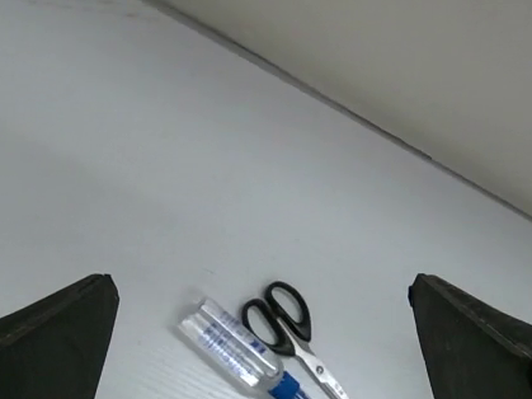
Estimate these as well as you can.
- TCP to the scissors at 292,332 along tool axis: 13.0 centimetres
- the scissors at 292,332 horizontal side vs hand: right
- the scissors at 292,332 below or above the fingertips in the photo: below
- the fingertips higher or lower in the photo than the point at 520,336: higher
